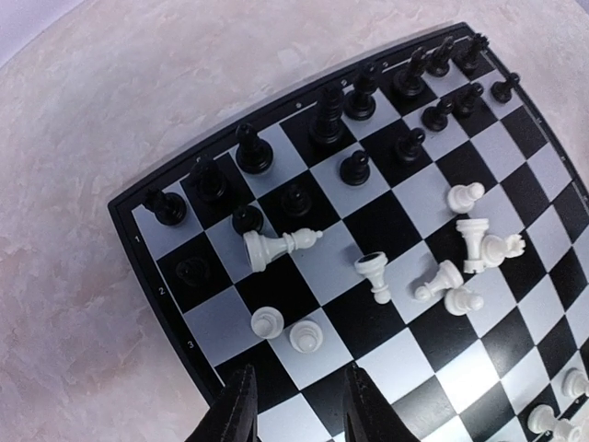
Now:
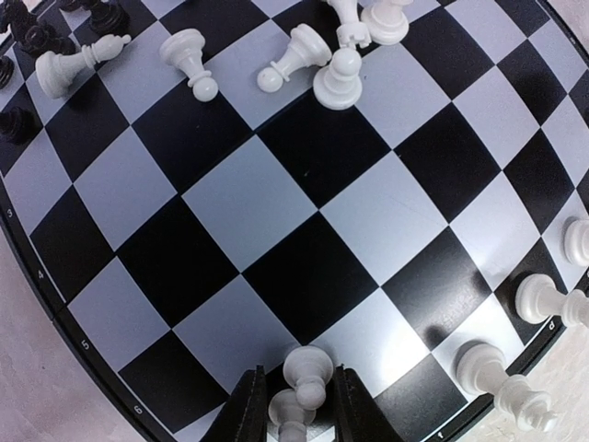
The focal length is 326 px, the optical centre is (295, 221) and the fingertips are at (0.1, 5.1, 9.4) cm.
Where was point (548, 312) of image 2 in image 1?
[545, 428]
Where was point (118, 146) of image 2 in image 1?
[309, 321]
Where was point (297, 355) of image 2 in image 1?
out of view
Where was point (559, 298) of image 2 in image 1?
[552, 421]
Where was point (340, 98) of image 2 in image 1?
[460, 311]
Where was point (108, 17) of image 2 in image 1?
[302, 209]
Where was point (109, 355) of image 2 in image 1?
out of view
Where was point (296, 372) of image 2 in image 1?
out of view
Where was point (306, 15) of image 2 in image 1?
[444, 237]
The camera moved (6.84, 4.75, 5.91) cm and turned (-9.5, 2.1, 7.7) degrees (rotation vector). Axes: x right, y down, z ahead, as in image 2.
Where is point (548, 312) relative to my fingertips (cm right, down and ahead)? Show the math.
In image 1: (545, 428)
Lens distortion: too large to triangulate
Depth ≈ 8.7 cm
Right of the camera ≈ 8.9 cm
Down from the camera ≈ 3.2 cm
From the fingertips = (right, down, depth) − fingertips = (8.9, 3.2, 8.7) − (0.1, 5.1, 9.4) = (8.8, -1.9, -0.7) cm
Between the fingers? no
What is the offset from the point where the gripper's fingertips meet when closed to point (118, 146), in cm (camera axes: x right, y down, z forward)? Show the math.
In image 1: (309, 321)
Lens distortion: too large to triangulate
Depth ≈ 10.1 cm
Right of the camera ≈ -6.2 cm
Down from the camera ≈ -2.6 cm
From the fingertips = (right, down, depth) − fingertips = (-6.2, -2.6, 10.1) − (0.1, 5.1, 9.4) = (-6.3, -7.7, 0.7) cm
Between the fingers? no
